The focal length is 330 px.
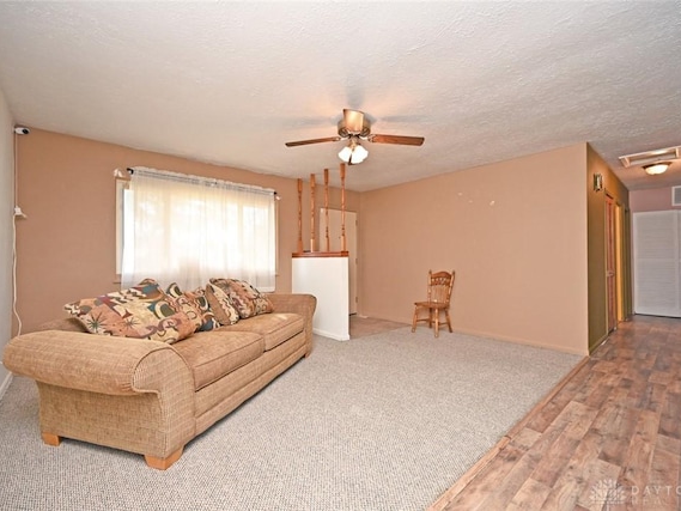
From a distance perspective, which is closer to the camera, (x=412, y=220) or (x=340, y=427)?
(x=340, y=427)

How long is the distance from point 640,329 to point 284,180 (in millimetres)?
5604

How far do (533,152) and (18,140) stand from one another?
17.4 ft

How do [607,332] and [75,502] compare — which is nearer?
[75,502]

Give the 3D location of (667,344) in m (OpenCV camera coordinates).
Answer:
(3.87, 1.05, 3.87)

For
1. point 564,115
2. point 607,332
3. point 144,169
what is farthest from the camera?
point 607,332

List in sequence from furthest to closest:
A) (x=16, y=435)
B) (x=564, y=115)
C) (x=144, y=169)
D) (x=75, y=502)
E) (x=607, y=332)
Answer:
(x=607, y=332), (x=144, y=169), (x=564, y=115), (x=16, y=435), (x=75, y=502)

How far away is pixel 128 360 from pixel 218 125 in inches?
90.1

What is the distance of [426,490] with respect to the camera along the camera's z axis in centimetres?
144

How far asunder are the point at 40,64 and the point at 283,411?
2.72 metres

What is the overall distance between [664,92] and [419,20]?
7.04 feet

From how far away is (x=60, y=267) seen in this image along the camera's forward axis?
3.19 meters

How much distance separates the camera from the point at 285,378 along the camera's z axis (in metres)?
2.79

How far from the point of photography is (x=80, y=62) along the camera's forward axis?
6.70 ft

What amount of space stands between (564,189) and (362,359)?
2.93 metres

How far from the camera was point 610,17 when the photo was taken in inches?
65.8

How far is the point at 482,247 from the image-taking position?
4.40 meters

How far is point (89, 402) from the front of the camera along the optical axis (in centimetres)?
166

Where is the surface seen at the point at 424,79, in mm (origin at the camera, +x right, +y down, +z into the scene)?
(573, -1200, 2231)

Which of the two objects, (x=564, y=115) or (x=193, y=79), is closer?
(x=193, y=79)

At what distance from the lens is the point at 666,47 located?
191 centimetres

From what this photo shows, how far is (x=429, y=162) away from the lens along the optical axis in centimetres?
421

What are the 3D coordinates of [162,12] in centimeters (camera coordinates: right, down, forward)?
(-88, -120, 162)
